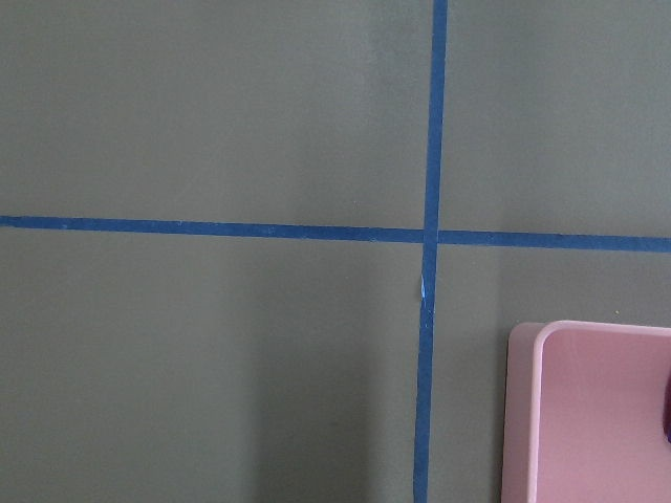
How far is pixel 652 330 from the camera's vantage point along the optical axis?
0.232 metres

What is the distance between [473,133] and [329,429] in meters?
0.239

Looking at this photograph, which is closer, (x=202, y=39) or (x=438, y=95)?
(x=438, y=95)

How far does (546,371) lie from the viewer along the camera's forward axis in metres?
0.334

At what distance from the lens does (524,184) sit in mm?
345

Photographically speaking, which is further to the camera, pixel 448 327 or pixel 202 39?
pixel 202 39

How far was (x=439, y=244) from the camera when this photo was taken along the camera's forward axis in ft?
1.151

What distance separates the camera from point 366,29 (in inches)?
14.43

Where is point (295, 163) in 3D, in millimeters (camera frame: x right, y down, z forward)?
(-32, -65, 368)

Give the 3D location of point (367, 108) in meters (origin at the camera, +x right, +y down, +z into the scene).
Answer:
(0.023, -0.106, 0.363)

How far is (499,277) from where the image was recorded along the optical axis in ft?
1.129

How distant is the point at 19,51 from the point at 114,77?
9.1cm

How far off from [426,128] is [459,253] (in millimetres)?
95

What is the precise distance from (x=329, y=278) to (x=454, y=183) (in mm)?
114

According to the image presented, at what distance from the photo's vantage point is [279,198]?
0.368 metres

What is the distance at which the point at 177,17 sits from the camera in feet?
1.270

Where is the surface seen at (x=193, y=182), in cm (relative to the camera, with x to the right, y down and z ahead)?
(-11.2, -5.2, 37.8)

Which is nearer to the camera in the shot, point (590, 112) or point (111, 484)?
point (590, 112)

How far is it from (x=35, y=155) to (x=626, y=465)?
1.641 feet

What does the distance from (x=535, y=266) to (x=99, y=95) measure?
36.3 centimetres

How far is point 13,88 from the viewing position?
0.403m
